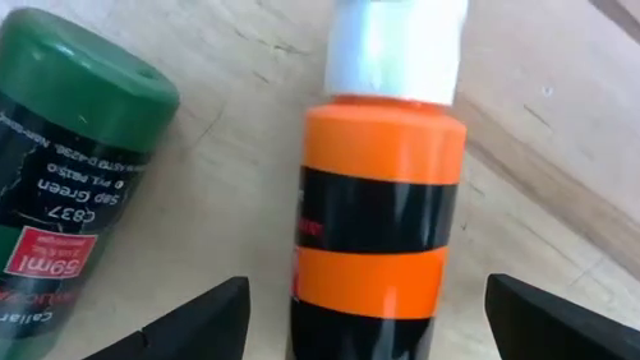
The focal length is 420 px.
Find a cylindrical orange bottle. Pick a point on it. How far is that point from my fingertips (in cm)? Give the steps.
Where the fingertips would meet: at (377, 297), depth: about 10.9 cm
Cylindrical orange bottle: at (383, 135), depth: about 7.5 cm
Forward = object depth - fingertip depth = 7.5 - 10.9 = -3.4 cm
Right of the fingertips: about -0.2 cm
Down from the fingertips: about -3.5 cm
Total distance = sqrt(forward^2 + right^2 + down^2) = sqrt((-3.4)^2 + (-0.2)^2 + (-3.5)^2) = 4.9 cm
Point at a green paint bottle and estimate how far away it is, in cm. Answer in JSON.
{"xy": [74, 107], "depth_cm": 7.6}
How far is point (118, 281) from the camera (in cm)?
11.9
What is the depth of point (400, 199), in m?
0.078
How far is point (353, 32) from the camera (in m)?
0.079
